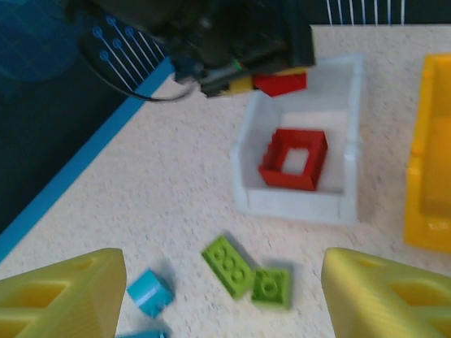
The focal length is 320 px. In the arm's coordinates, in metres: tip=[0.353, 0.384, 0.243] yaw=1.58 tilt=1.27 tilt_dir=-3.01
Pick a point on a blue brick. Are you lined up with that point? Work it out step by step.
Blue brick: pixel (150, 290)
Where the gripper would land if lowered vertically: below the image
Gap right in the image ≈ -0.156 m
Gap up in the image ≈ 0.083 m
Image right, in the arm's axes = (cos(yaw), sin(yaw)) = (cos(1.58), sin(1.58)) = (-0.009, 1.000)
Image up, in the arm's axes = (-sin(yaw), cos(yaw)) = (-1.000, -0.009)
Move = gap right * image right + gap up * image up = -0.156 * (-0.009, 1.000) + 0.083 * (-1.000, -0.009) = (-0.082, -0.157) m
Goal = tip + move = (0.353, 0.384) + (-0.082, -0.157) = (0.271, 0.227) m
Distance to move = sqrt((-0.082)^2 + (-0.157)^2) = 0.177 m
Lined up (within 0.02 m)? 0.177 >= 0.02, so no
